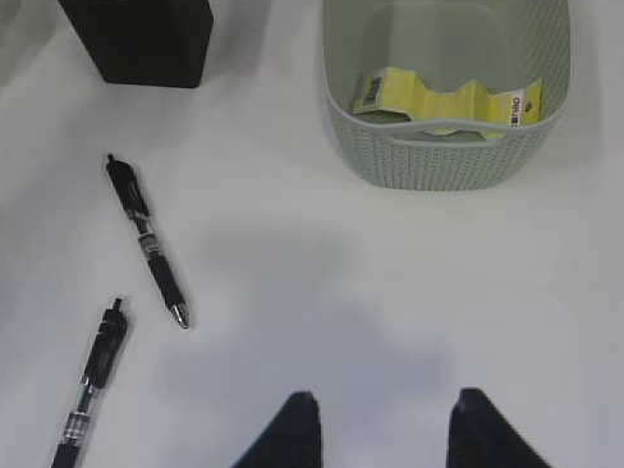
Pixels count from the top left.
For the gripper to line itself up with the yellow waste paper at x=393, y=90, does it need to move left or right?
Right
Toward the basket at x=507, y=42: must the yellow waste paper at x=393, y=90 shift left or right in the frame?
Right
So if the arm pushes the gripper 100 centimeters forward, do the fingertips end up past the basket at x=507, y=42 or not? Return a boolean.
True
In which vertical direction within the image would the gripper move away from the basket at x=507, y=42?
Down
